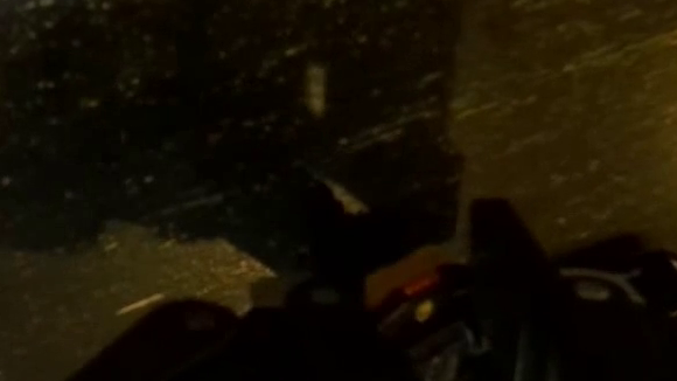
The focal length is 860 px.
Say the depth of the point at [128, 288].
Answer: 162 mm
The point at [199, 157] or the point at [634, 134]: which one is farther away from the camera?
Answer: The point at [634, 134]
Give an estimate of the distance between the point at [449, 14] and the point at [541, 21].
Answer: 21 mm
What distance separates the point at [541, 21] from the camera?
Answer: 173 mm
